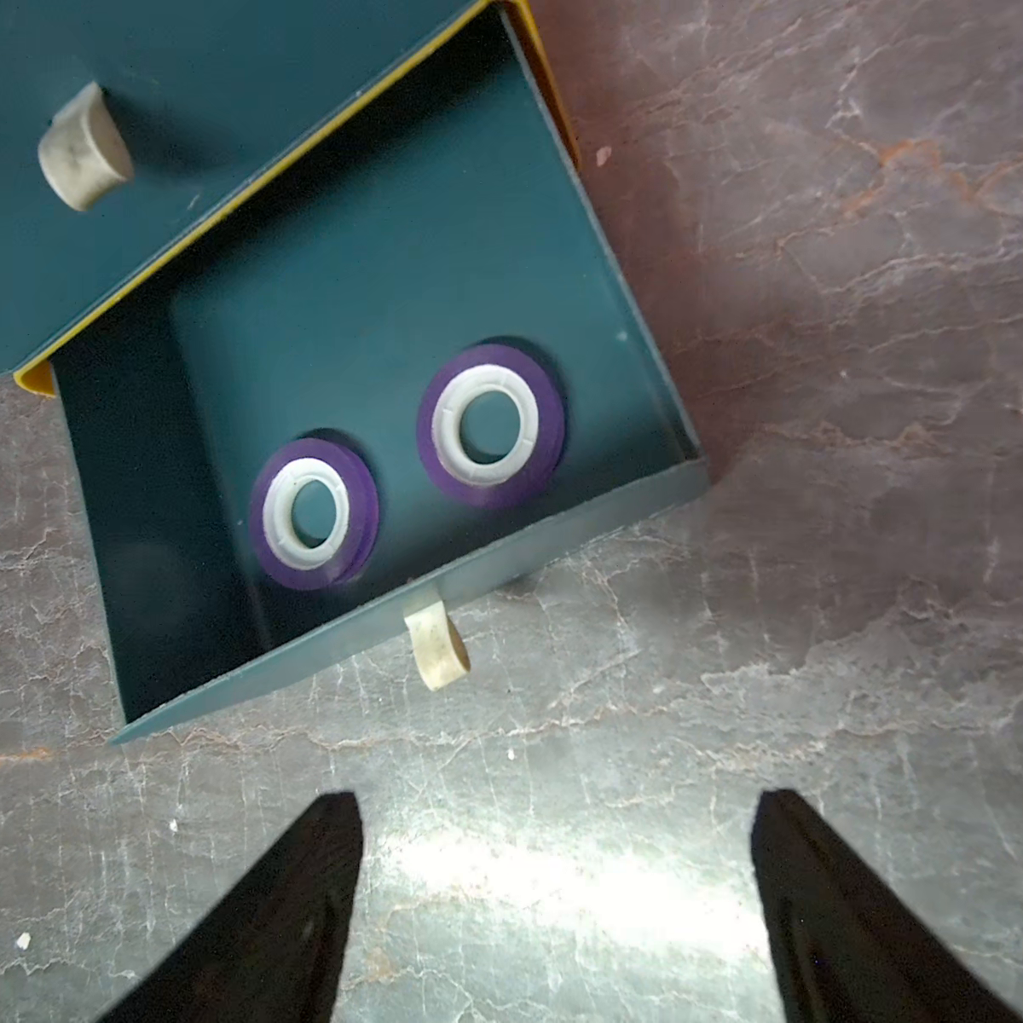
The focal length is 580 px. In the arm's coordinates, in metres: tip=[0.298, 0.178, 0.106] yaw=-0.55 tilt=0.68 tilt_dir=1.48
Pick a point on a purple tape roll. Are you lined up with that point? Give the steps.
Purple tape roll: at (493, 367)
Going straight down, the gripper lands at: (652, 711)
Gap right in the image: about -0.052 m
Gap up in the image: about 0.108 m
Image right, in the arm's axes = (cos(yaw), sin(yaw)) = (cos(-0.55), sin(-0.55)) = (0.853, -0.523)
Image up, in the arm's axes = (-sin(yaw), cos(yaw)) = (0.523, 0.853)
Move = gap right * image right + gap up * image up = -0.052 * (0.853, -0.523) + 0.108 * (0.523, 0.853) = (0.012, 0.119) m
Goal = tip + move = (0.298, 0.178) + (0.012, 0.119) = (0.310, 0.297) m
Length of the move = sqrt(0.012^2 + 0.119^2) = 0.120 m
Lined up (within 0.02 m)? 0.120 >= 0.02, so no
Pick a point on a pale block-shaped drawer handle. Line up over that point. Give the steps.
Pale block-shaped drawer handle: at (83, 154)
Going straight down, the gripper lands at: (652, 711)
Gap right in the image: about -0.090 m
Gap up in the image: about 0.116 m
Image right, in the arm's axes = (cos(yaw), sin(yaw)) = (cos(-0.55), sin(-0.55)) = (0.853, -0.523)
Image up, in the arm's axes = (-sin(yaw), cos(yaw)) = (0.523, 0.853)
Move = gap right * image right + gap up * image up = -0.090 * (0.853, -0.523) + 0.116 * (0.523, 0.853) = (-0.016, 0.146) m
Goal = tip + move = (0.298, 0.178) + (-0.016, 0.146) = (0.282, 0.324) m
Length of the move = sqrt((-0.016)^2 + 0.146^2) = 0.147 m
Lined up to begin with (within 0.02 m)? 0.147 >= 0.02, so no
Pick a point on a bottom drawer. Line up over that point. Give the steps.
Bottom drawer: at (424, 243)
Going straight down, the gripper lands at: (652, 711)
Gap right in the image: about -0.082 m
Gap up in the image: about 0.159 m
Image right, in the arm's axes = (cos(yaw), sin(yaw)) = (cos(-0.55), sin(-0.55)) = (0.853, -0.523)
Image up, in the arm's axes = (-sin(yaw), cos(yaw)) = (0.523, 0.853)
Move = gap right * image right + gap up * image up = -0.082 * (0.853, -0.523) + 0.159 * (0.523, 0.853) = (0.013, 0.179) m
Goal = tip + move = (0.298, 0.178) + (0.013, 0.179) = (0.311, 0.357) m
Length of the move = sqrt(0.013^2 + 0.179^2) = 0.179 m
Lined up to begin with (within 0.02 m)? 0.179 >= 0.02, so no
